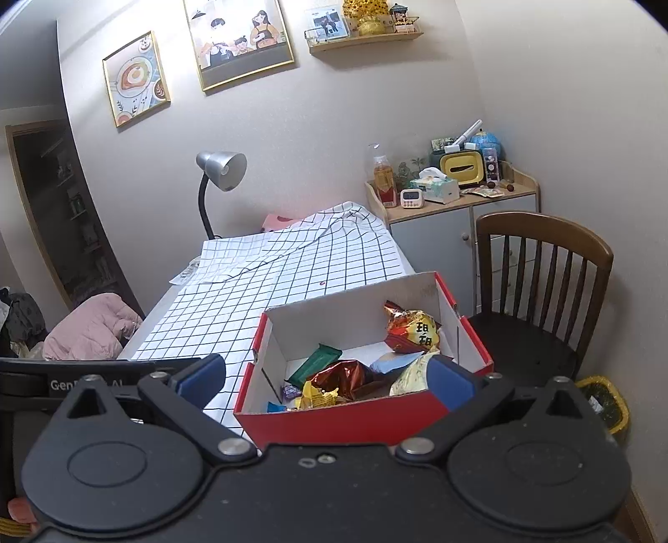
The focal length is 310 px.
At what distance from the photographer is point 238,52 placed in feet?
3.082

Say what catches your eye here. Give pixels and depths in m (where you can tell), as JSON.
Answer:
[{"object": "shiny red-brown wrapper", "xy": [342, 378], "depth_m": 0.399}, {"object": "wooden chair", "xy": [542, 267], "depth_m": 0.813}, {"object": "green bar", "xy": [313, 364]}, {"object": "red cardboard box", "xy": [334, 422], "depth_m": 0.299}, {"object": "yellow bin", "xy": [605, 403]}, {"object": "orange-gold packet", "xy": [411, 328], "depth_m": 0.418}]

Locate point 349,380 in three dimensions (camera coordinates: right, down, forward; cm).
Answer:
(2.8, 12.3, 38.6)

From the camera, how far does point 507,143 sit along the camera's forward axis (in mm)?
1004

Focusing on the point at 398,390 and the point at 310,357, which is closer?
the point at 398,390

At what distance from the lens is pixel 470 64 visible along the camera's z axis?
975 mm

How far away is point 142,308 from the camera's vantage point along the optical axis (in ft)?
4.776

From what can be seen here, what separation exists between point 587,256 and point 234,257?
111.3 centimetres

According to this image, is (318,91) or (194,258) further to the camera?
(194,258)

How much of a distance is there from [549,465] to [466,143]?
123.6cm

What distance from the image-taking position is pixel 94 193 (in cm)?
116.6

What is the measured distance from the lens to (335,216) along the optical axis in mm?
1046

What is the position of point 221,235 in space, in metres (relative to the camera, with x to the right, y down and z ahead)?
(-0.471, -0.215, 1.310)

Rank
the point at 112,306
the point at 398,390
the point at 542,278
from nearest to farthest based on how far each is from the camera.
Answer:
the point at 398,390, the point at 542,278, the point at 112,306

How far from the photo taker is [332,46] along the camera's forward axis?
0.921 metres

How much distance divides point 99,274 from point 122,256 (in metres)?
2.382

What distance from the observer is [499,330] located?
2.804ft

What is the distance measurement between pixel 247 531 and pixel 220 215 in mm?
1356
